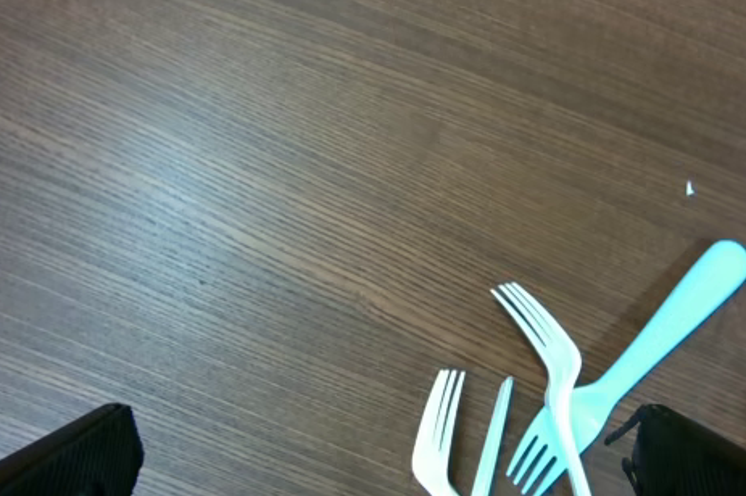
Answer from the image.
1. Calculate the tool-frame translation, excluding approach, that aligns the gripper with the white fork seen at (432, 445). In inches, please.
0.8 inches right, then 4.2 inches down
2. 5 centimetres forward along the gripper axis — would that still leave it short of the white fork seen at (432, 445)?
yes
